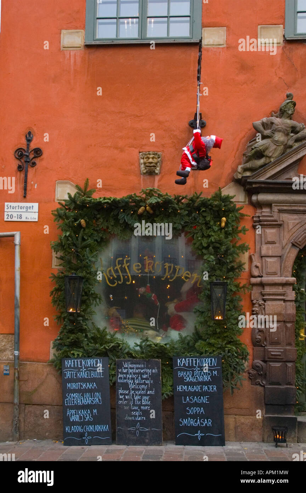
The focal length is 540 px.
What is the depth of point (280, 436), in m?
6.918
